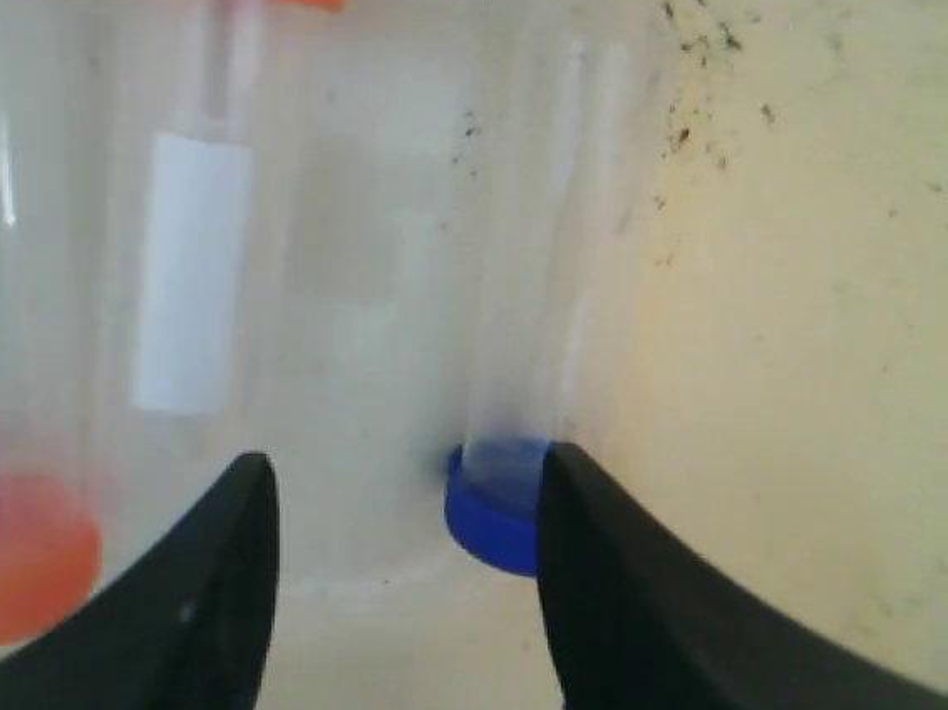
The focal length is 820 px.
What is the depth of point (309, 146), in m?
0.14
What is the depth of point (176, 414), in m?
0.15
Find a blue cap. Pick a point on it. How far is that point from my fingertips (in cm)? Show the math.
Where the fingertips would meet: pixel (405, 508), depth ≈ 12.0 cm
Blue cap: pixel (493, 508), depth ≈ 15.8 cm
Forward = object depth − fingertip depth = 15.8 − 12.0 = 3.8 cm
Right of the fingertips ≈ 1.7 cm
Down from the fingertips ≈ 1.0 cm
Straight-line distance = √(forward² + right² + down²) = √(3.8² + 1.7² + 1.0²) = 4.3 cm
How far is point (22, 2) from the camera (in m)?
0.12
